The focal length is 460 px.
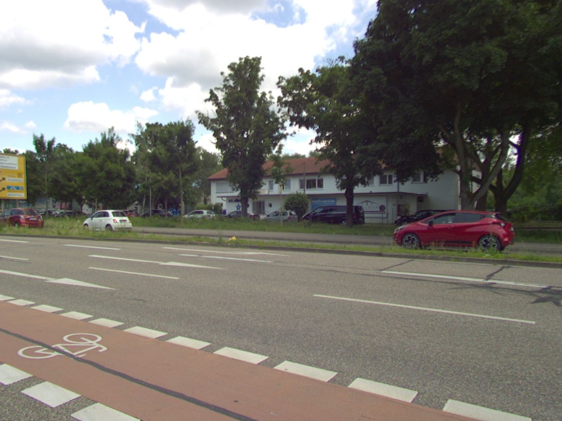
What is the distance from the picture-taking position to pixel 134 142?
64765 millimetres

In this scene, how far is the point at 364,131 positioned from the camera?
36.3 m

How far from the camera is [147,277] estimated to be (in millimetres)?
9236

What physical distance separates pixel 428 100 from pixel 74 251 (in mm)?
15716

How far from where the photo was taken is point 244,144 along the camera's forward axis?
132ft

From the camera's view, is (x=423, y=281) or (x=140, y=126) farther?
(x=140, y=126)

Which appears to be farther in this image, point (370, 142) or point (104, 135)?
point (104, 135)

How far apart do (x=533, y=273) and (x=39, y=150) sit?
46134mm

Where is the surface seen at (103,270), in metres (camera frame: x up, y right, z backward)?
(-1.36, -4.08, -10.13)

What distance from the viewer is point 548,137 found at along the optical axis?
35.9m

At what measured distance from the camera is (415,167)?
24.9 m

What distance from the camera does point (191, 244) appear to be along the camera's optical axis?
16.6 meters

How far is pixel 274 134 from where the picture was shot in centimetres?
3666

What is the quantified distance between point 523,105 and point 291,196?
31.4 meters

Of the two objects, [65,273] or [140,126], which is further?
[140,126]

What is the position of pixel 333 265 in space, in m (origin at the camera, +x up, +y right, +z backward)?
(-1.29, 1.24, -11.42)

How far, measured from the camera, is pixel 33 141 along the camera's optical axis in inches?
1742

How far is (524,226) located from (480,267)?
590cm

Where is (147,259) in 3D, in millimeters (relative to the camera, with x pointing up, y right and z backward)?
(-1325, -3678, -12220)

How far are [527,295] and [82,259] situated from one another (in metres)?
10.5

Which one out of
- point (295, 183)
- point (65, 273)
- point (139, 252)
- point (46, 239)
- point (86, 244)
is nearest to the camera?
point (65, 273)

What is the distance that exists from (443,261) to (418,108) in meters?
10.0

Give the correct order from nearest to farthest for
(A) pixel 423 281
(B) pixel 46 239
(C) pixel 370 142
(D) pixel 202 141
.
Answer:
1. (A) pixel 423 281
2. (B) pixel 46 239
3. (C) pixel 370 142
4. (D) pixel 202 141
